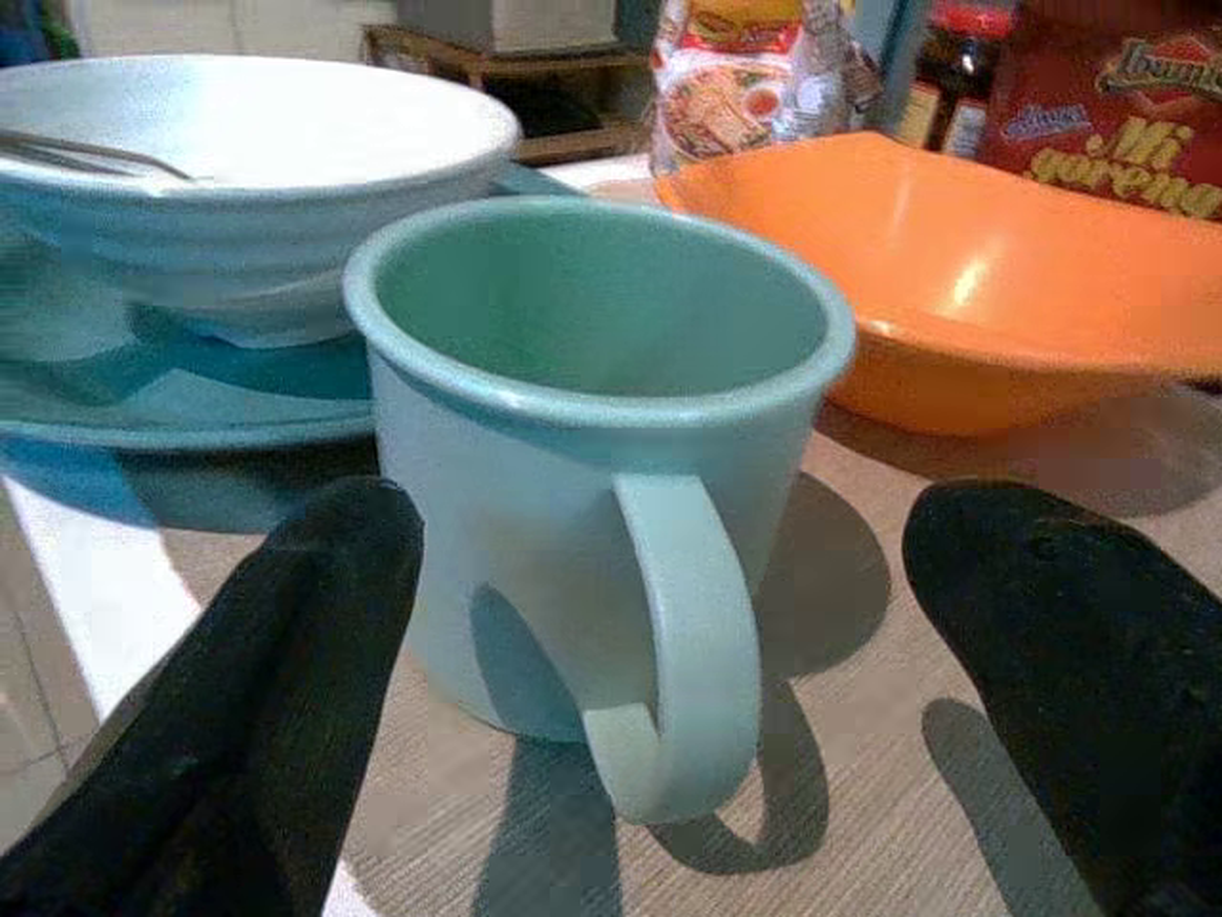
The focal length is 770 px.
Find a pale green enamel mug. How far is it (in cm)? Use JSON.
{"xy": [594, 459], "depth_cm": 10.1}
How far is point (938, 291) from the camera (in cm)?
30.1
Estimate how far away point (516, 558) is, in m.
0.115
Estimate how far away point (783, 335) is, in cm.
14.1
